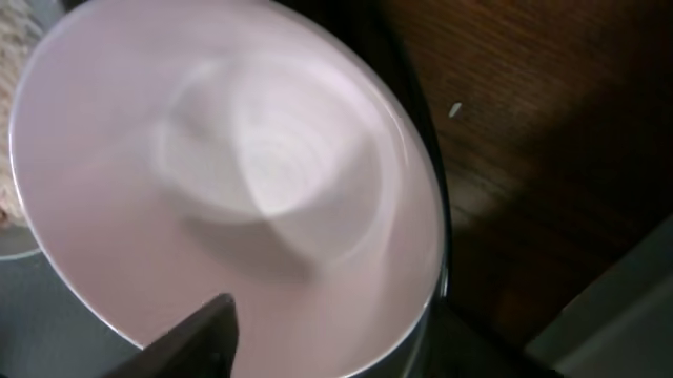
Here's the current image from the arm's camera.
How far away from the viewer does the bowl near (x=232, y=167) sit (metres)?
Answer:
0.126 metres from the camera.
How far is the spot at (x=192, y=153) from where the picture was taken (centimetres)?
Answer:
Approximately 12.3 centimetres.
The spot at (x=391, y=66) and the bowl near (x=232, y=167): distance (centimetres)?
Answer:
Just about 6.7 centimetres.
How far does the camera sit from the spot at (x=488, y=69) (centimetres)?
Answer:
It's 11.3 centimetres away.
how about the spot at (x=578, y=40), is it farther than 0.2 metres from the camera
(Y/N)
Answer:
N
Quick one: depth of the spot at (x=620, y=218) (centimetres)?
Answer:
Its depth is about 12.5 centimetres.
